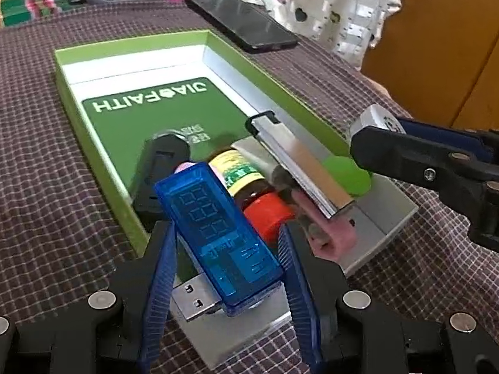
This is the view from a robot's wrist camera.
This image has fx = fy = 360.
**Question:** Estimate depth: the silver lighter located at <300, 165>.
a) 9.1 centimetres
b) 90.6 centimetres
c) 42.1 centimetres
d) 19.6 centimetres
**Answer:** d) 19.6 centimetres

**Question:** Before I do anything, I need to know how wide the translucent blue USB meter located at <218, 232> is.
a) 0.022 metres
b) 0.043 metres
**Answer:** a) 0.022 metres

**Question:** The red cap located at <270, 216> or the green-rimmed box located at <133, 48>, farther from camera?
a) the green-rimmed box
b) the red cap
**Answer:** a) the green-rimmed box

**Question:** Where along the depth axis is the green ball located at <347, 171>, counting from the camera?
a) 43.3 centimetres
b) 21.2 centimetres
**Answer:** b) 21.2 centimetres

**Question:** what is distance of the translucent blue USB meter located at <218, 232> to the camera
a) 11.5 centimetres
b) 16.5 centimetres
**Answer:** a) 11.5 centimetres

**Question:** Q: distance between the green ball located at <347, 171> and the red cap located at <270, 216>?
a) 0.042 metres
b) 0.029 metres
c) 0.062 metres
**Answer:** c) 0.062 metres

